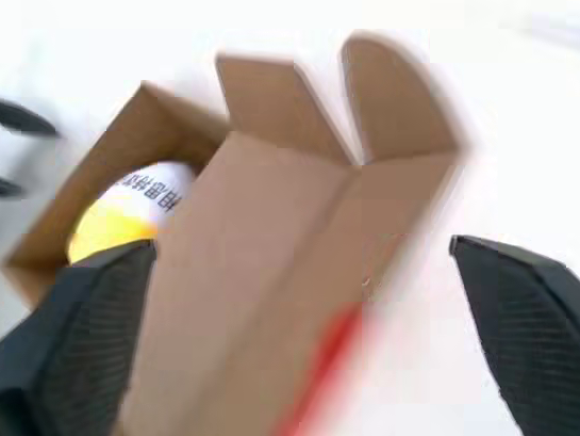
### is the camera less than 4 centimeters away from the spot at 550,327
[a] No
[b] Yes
a

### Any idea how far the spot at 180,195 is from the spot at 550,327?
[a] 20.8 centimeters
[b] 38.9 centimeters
a

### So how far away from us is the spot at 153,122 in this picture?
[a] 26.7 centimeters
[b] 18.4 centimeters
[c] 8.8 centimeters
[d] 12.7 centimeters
a

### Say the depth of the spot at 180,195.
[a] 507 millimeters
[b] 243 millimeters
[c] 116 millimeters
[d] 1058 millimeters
b

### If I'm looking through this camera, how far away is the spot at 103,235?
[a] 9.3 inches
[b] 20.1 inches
a

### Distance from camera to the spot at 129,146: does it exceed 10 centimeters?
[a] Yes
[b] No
a

